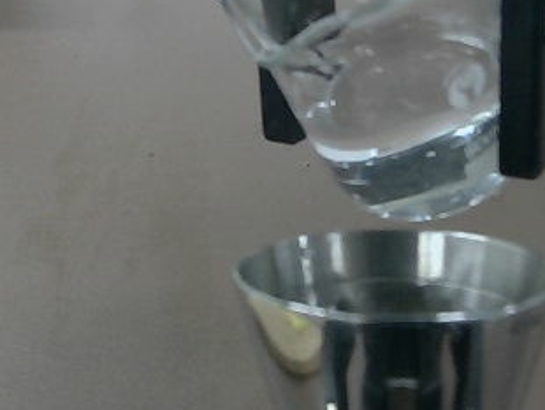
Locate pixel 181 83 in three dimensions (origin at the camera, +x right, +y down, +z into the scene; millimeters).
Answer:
(-61, -82, 550)

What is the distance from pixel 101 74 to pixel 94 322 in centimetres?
25.5

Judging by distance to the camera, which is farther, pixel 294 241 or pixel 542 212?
pixel 542 212

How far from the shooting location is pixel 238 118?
0.499 metres

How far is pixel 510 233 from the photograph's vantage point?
37.6cm

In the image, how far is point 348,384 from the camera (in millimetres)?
103

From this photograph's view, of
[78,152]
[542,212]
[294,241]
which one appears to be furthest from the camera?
[78,152]

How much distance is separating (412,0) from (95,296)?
0.893 feet

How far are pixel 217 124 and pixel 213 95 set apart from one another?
0.037 meters

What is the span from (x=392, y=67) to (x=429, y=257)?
1.74 inches

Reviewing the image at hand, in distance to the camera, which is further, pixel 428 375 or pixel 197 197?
pixel 197 197

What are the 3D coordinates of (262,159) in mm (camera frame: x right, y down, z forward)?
(-5, -26, 458)

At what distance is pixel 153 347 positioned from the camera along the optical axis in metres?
0.353

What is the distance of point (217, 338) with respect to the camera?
13.82 inches

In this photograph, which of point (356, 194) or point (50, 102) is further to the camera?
point (50, 102)

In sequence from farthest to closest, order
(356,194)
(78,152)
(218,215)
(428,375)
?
(78,152), (218,215), (356,194), (428,375)

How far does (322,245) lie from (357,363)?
0.030m

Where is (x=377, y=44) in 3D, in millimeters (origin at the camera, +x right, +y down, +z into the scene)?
(20, -31, 154)

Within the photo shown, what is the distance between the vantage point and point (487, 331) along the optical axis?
0.329 feet

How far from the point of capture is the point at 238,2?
16.2cm

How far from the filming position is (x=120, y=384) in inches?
13.37

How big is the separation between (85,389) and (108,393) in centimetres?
1.0

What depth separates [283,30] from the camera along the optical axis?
0.520 ft
